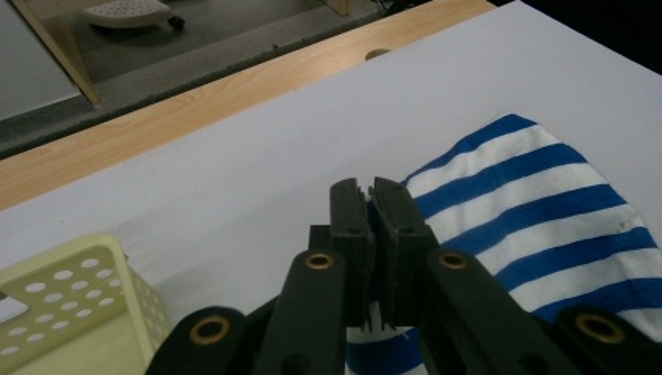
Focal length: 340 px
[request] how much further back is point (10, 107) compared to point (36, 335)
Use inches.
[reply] 35.1
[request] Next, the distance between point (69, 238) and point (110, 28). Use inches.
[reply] 66.1
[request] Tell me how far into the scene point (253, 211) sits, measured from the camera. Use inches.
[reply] 12.2
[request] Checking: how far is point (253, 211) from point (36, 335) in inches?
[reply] 6.7
